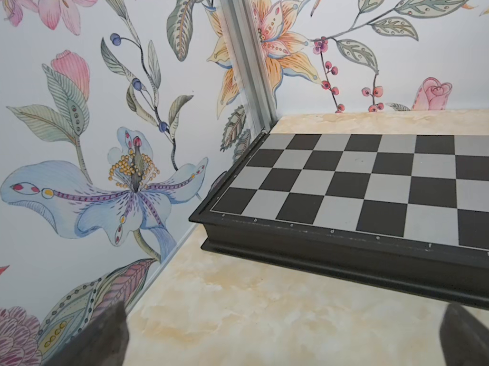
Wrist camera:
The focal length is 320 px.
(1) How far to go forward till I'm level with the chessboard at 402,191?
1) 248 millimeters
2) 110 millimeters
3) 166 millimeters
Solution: 3) 166 millimeters
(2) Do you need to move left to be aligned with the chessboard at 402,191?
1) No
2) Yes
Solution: 1) No
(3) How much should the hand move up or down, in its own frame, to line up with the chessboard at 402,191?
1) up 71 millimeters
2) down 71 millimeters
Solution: 2) down 71 millimeters
